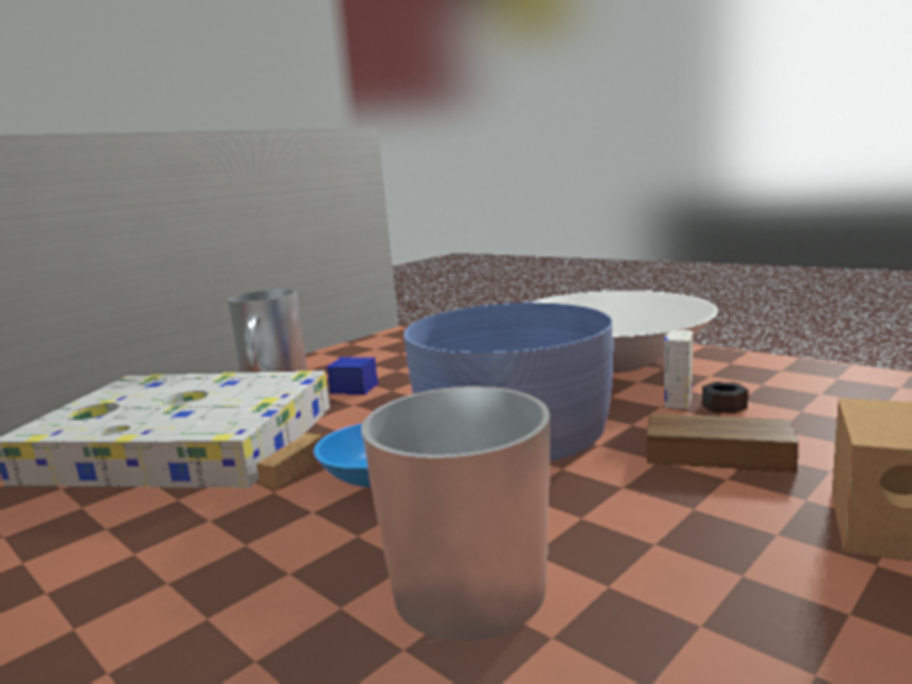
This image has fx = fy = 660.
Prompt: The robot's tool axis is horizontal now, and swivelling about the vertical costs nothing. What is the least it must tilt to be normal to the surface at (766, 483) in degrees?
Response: 90

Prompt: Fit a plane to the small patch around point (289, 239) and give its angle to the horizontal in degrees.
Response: 90

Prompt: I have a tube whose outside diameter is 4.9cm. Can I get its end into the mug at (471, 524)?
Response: Yes

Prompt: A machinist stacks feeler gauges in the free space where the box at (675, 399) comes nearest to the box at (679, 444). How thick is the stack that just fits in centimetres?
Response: 6.8

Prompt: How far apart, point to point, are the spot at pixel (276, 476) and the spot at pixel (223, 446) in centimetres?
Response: 4.5

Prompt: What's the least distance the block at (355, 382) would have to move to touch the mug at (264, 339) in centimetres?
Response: 5.5

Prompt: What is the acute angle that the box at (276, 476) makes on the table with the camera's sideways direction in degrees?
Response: 65

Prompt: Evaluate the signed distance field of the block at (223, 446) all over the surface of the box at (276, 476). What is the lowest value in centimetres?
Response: 0.7

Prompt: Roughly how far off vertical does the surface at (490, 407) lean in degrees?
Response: 2

